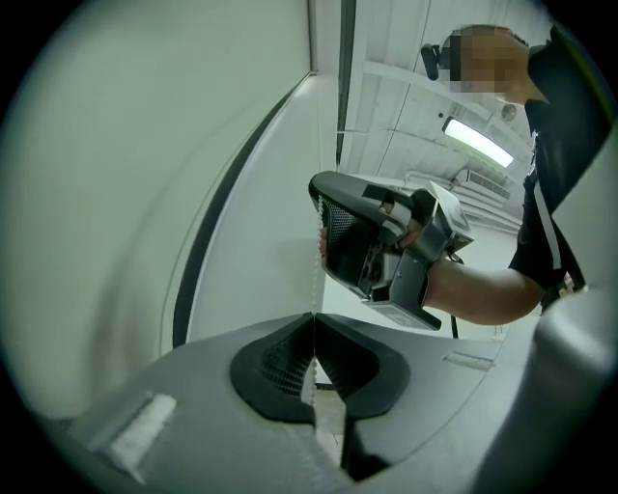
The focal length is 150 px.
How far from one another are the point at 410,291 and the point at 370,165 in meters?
2.133

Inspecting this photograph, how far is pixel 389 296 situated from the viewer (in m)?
0.109

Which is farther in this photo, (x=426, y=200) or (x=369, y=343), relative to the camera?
(x=426, y=200)

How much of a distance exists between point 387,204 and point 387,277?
0.071 metres

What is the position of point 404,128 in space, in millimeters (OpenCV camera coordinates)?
(1028, -1268, 1189)

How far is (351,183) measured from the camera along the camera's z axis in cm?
13.5

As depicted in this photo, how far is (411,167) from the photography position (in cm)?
162.0

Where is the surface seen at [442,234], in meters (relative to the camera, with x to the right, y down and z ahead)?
(0.117, -0.008, 0.104)

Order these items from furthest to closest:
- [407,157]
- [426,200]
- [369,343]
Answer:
[407,157] → [426,200] → [369,343]

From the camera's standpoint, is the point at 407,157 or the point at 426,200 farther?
the point at 407,157

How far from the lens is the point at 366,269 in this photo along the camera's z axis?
0.513 feet

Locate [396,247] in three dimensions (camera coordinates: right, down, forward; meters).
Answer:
(0.087, 0.004, 0.136)

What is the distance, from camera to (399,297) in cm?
10.6

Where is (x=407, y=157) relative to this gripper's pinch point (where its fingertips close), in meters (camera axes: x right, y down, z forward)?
(1.242, -1.161, 1.399)

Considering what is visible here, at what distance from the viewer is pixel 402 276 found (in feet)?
0.362

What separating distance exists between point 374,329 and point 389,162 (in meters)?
2.193

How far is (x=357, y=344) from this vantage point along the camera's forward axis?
2.51 inches

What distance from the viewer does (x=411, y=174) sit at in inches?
64.91

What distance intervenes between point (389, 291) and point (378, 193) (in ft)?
0.296

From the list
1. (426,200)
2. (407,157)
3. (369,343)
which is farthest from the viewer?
(407,157)

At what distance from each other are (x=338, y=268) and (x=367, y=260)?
0.034m

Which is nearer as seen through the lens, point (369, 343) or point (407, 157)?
point (369, 343)

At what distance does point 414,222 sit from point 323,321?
0.123 meters

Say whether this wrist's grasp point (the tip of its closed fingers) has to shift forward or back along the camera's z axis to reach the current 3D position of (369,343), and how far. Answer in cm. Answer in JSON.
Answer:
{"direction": "back", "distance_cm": 4.9}

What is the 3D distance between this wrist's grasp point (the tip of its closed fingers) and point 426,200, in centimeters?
14.2

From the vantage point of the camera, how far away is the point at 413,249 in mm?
113
